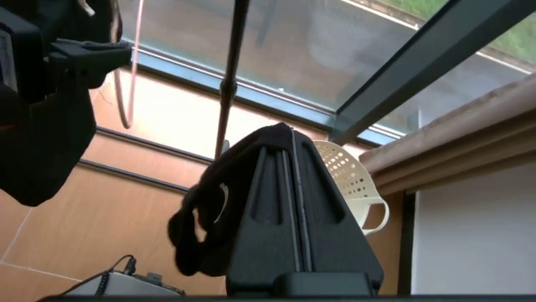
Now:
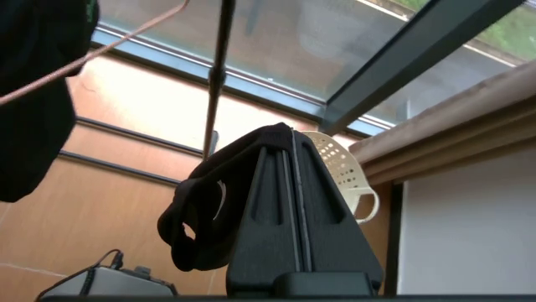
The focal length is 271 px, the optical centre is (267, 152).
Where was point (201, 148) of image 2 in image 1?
[212, 157]
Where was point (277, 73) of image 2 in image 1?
[288, 83]
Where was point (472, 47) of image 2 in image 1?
[487, 55]
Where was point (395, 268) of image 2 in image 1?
[408, 281]
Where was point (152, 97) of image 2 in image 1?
[166, 107]
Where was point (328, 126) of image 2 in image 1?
[338, 135]
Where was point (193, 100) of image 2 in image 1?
[205, 110]
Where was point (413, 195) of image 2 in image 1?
[425, 205]
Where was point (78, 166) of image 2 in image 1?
[94, 174]
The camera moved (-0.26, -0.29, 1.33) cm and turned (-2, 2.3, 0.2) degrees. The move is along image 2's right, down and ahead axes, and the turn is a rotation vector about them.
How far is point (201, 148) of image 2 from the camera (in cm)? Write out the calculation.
In image 1: (212, 157)
Lens distortion: small
With the camera's turn undone = (212, 157) rotated by (2, -2.3, -0.2) degrees = (201, 148)
Parallax in x = 201 − 201 = 0 px, too small to triangulate
Estimated depth ≈ 127.2 cm
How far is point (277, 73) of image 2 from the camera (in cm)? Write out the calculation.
In image 1: (288, 83)
Lens distortion: small
With the camera's turn undone = (288, 83) rotated by (2, -2.3, -0.2) degrees = (277, 73)
Parallax in x = 277 − 277 = 0 px, too small to triangulate
Estimated depth ≈ 132.5 cm
